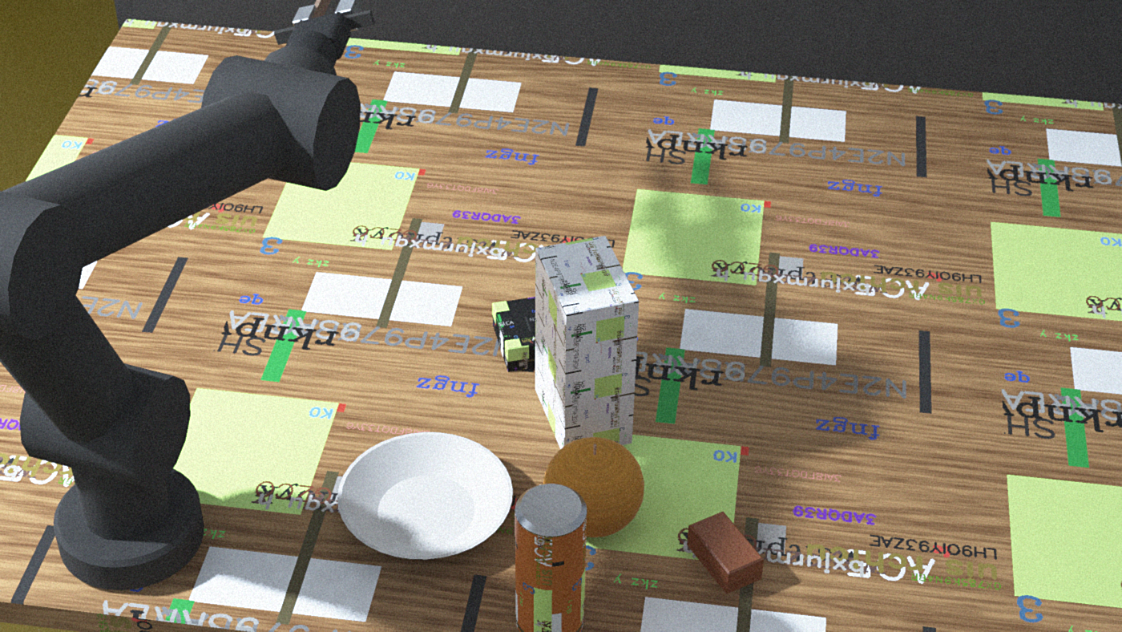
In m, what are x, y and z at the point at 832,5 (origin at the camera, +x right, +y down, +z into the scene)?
(0.293, -0.336, 1.938)

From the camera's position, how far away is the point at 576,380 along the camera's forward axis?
149.0 cm

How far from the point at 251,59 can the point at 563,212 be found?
48.6 centimetres

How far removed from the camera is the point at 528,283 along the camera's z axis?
172.3 centimetres

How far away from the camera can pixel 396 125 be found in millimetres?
1922

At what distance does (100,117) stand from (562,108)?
497 millimetres

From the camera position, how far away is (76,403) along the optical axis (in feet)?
4.217

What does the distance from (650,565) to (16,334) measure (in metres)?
0.551

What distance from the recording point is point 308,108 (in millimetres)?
1351

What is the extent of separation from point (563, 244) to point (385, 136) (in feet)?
1.511

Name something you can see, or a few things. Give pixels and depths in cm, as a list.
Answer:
- plate [425, 496]: 150.4 cm
- can [550, 559]: 131.8 cm

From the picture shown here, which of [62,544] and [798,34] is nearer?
[62,544]

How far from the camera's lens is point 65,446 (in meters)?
1.347

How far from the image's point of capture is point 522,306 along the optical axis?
1652 millimetres

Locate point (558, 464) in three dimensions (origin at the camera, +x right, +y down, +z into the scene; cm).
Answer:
(-0.2, 12.0, 144.5)

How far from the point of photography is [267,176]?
1.367 meters

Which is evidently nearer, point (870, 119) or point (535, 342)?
point (535, 342)

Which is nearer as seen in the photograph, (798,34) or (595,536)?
(595,536)
